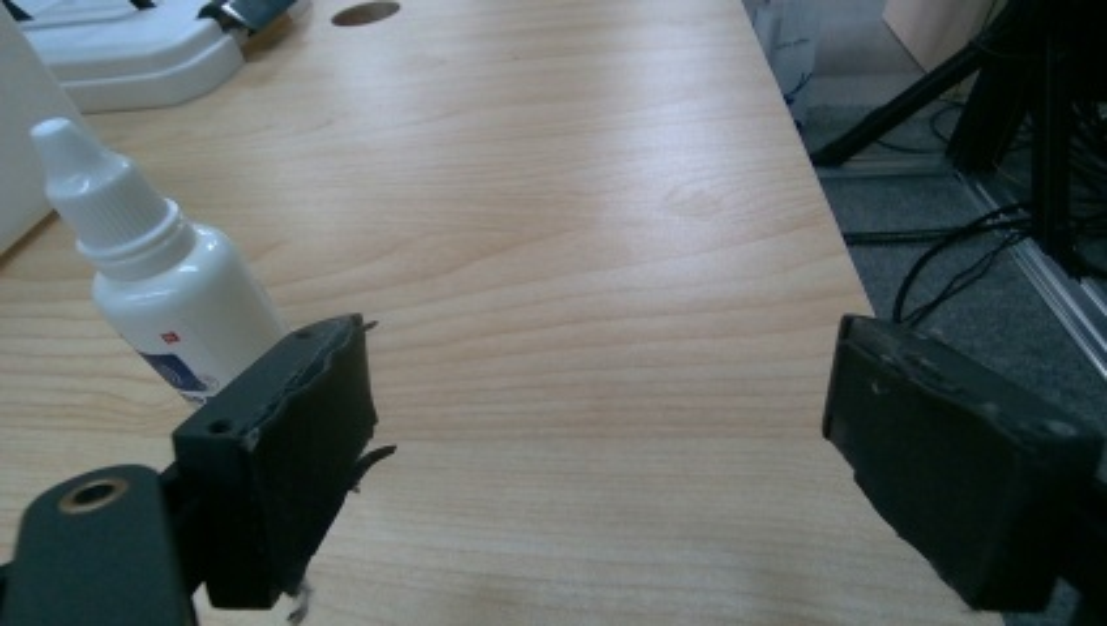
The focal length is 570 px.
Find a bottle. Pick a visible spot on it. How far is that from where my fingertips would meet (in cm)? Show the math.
Where the fingertips would meet: pixel (597, 345), depth ~ 11.2 cm
Bottle: pixel (178, 296), depth ~ 12.5 cm
Ahead = object depth - fingertip depth = 12.5 - 11.2 = 1.3 cm
Right of the fingertips ~ -9.2 cm
Down from the fingertips ~ -1.0 cm
Total distance = sqrt(ahead**2 + right**2 + down**2) = sqrt(1.3**2 + (-9.2)**2 + (-1.0)**2) = 9.3 cm
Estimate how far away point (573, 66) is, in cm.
29.6
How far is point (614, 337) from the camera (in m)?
0.161
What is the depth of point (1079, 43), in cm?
59.3
